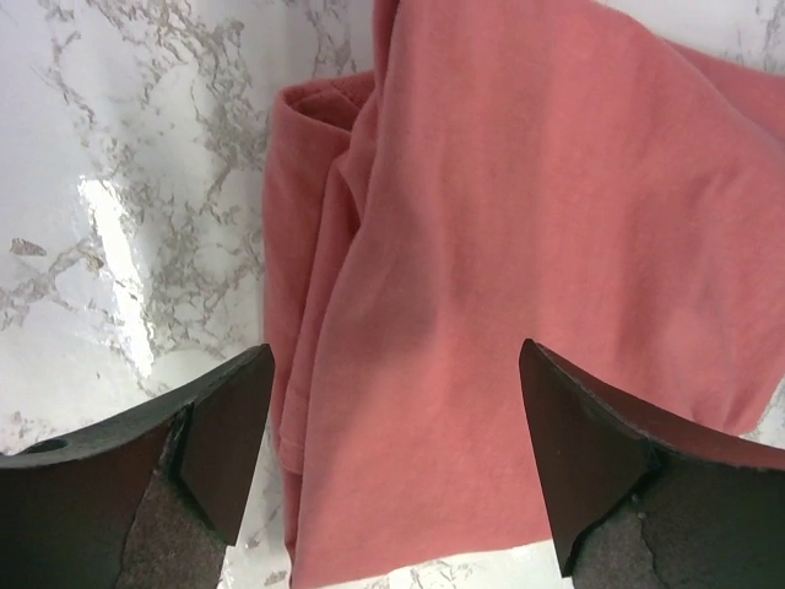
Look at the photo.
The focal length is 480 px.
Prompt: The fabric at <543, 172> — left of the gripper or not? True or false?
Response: False.

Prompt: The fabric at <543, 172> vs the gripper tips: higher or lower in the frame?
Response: Higher.

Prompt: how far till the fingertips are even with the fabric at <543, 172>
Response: 6.8 centimeters.

